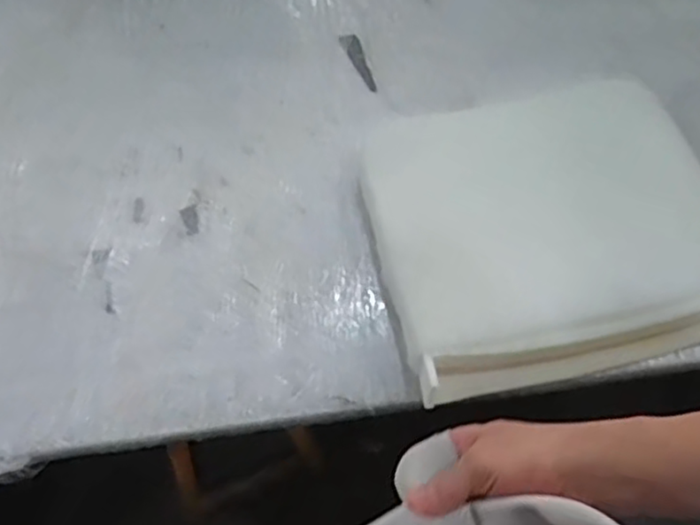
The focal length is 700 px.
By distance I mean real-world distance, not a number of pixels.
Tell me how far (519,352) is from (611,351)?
0.120 metres

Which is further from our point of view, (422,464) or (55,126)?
(55,126)

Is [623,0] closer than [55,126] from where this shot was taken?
No

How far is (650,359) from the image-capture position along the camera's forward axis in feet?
2.826

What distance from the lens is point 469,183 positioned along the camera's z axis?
94.6 cm

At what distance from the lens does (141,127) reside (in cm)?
112.4

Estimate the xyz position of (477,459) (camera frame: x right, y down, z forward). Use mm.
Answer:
(89, 138, 490)

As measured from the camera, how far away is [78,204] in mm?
1037

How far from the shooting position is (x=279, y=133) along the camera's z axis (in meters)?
1.122

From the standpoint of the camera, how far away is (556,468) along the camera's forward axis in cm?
47.7

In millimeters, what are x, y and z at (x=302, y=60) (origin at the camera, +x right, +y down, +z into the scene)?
(-84, -355, 1214)

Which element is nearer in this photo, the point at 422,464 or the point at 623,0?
the point at 422,464

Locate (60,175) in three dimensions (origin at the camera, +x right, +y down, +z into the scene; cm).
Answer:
(-43.9, -13.2, 106.2)

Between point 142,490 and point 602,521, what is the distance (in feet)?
3.563

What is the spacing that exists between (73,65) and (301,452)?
2.598ft

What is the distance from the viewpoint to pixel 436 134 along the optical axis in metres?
0.999

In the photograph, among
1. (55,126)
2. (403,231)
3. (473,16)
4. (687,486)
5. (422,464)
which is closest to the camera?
(687,486)

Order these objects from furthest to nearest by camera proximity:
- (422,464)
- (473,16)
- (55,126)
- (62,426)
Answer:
(473,16)
(55,126)
(62,426)
(422,464)

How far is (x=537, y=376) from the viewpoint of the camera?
855 mm

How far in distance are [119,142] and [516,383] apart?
2.308ft

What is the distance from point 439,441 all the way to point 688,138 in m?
0.683

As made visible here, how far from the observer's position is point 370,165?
1.020 m

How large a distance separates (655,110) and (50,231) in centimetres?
88.8
